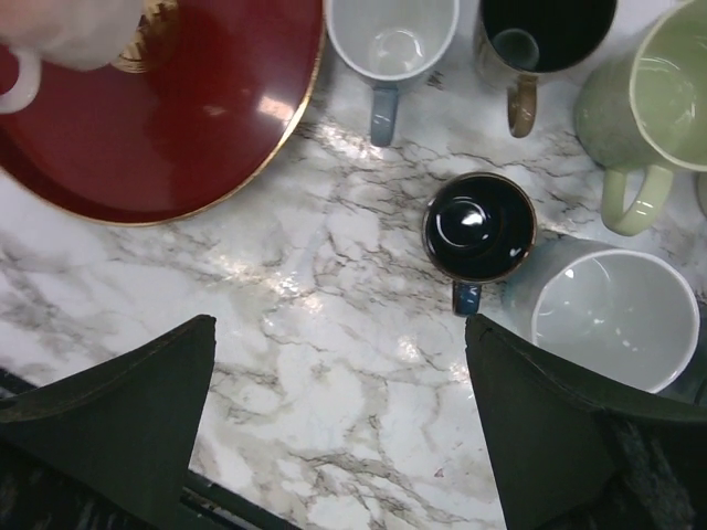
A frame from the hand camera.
After turning the printed photo 360 degrees, which side of the dark blue mug at pixel (479, 225) is the white mug at pixel (72, 33) on, left or right?
Answer:
left
In image pixels, stepping by dx = x of the dark blue mug at pixel (479, 225) minus x of the white mug at pixel (72, 33) moves you which way, left or right?
Answer:
right
If the hand sits mid-frame, which side of it, left or right, has less room to spare because of the red tray at pixel (122, 148)?
Answer:
left
